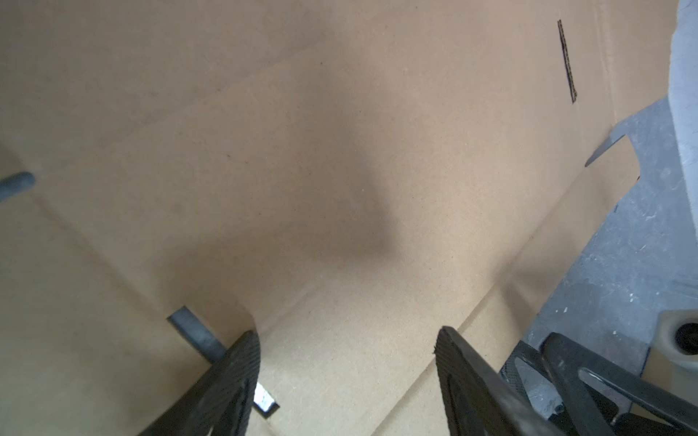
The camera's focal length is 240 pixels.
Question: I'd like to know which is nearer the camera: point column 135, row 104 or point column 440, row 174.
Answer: Point column 135, row 104.

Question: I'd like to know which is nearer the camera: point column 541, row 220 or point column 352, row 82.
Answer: Point column 352, row 82.

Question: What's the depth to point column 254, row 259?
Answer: 9.4 centimetres.

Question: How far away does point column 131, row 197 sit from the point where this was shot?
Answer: 7.5 centimetres.

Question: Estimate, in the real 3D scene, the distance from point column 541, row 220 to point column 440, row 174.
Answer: 10.8 centimetres.

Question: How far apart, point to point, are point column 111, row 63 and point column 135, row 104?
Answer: 1.1 centimetres.

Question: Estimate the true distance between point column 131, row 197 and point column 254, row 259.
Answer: 4.2 centimetres.

